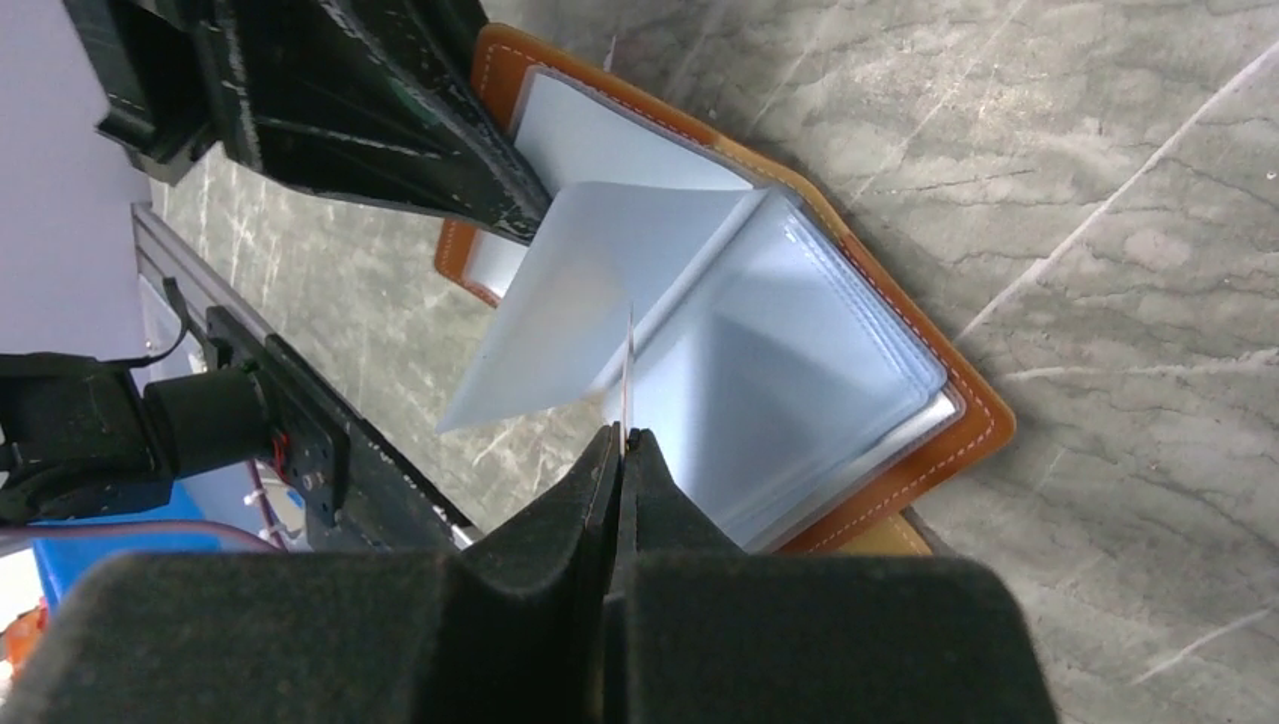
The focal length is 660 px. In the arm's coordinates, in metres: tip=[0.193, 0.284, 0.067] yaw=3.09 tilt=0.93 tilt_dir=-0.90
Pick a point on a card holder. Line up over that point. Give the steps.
Card holder: pixel (509, 52)
Spot straight below the gripper: (718, 407)
Offset right in the picture ≈ -0.045 m
Offset up in the picture ≈ 0.090 m
Picture right, in the arm's axes = (cos(yaw), sin(yaw)) = (cos(3.09), sin(3.09)) = (-0.999, 0.052)
Picture up, in the arm's axes = (-sin(yaw), cos(yaw)) = (-0.052, -0.999)
Move = offset right * picture right + offset up * picture up = -0.045 * (-0.999, 0.052) + 0.090 * (-0.052, -0.999) = (0.040, -0.092) m
Target = tip + move = (0.193, 0.284) + (0.040, -0.092) = (0.233, 0.192) m
Length of the move = sqrt(0.040^2 + (-0.092)^2) = 0.100 m
Lined up before the move (within 0.02 m)? 0.100 >= 0.02, so no
